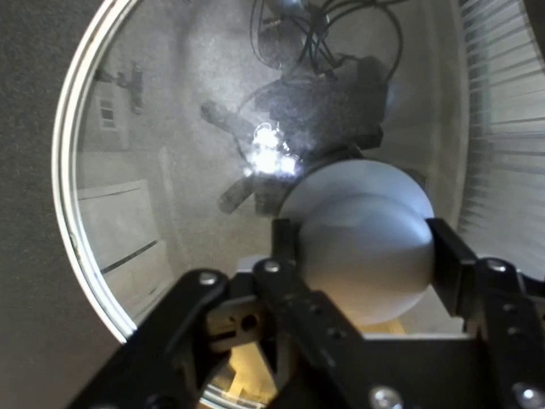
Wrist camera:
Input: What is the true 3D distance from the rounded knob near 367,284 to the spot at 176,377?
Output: Somewhere around 85 millimeters.
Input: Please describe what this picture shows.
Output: A black gripper is positioned around a smooth grey knob on what appears to be a clear glass lid, whose surface reflects the equipment and the room above.
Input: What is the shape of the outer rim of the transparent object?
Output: Round, like a circle
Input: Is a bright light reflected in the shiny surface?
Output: Yes, a bright light is reflected in it.
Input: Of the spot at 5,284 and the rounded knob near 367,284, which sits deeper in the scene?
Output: It's the spot at 5,284.
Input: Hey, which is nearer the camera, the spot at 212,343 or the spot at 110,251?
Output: The spot at 212,343, by the look of it.
